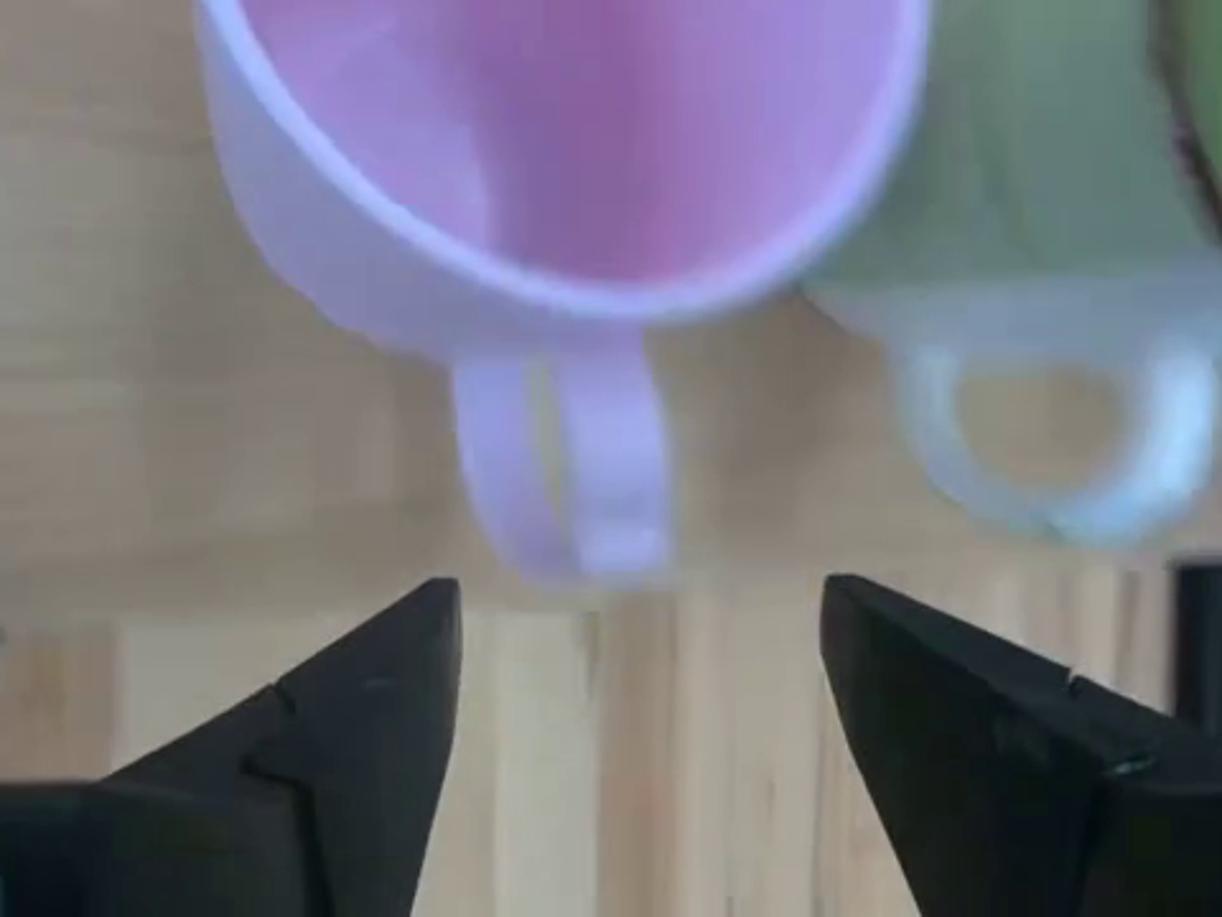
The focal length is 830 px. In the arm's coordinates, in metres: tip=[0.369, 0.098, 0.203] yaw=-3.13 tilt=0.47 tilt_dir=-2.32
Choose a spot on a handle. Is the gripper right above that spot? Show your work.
Handle: at (1139, 492)
Going straight down, the gripper lands at: (499, 541)
Error right in the image ≈ 0.089 m
Error up in the image ≈ 0.013 m
Image right, in the arm's axes = (cos(yaw), sin(yaw)) = (cos(-3.13), sin(-3.13)) = (-1.000, -0.012)
Image up, in the arm's axes = (-sin(yaw), cos(yaw)) = (0.012, -1.000)
Move = error right * image right + error up * image up = 0.089 * (-1.000, -0.012) + 0.013 * (0.012, -1.000) = (-0.089, -0.014) m
Goal = tip + move = (0.369, 0.098) + (-0.089, -0.014) = (0.280, 0.084) m
Distance to move = sqrt((-0.089)^2 + (-0.014)^2) = 0.090 m
Lined up (within 0.02 m)? 0.090 >= 0.02, so no
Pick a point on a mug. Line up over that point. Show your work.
Mug: at (1032, 258)
Going straight down, the gripper lands at: (499, 541)
Error right in the image ≈ 0.068 m
Error up in the image ≈ 0.050 m
Image right, in the arm's axes = (cos(yaw), sin(yaw)) = (cos(-3.13), sin(-3.13)) = (-1.000, -0.012)
Image up, in the arm's axes = (-sin(yaw), cos(yaw)) = (0.012, -1.000)
Move = error right * image right + error up * image up = 0.068 * (-1.000, -0.012) + 0.050 * (0.012, -1.000) = (-0.067, -0.051) m
Goal = tip + move = (0.369, 0.098) + (-0.067, -0.051) = (0.302, 0.047) m
Distance to move = sqrt((-0.067)^2 + (-0.051)^2) = 0.084 m
Lined up before the move (within 0.02 m)? 0.084 >= 0.02, so no
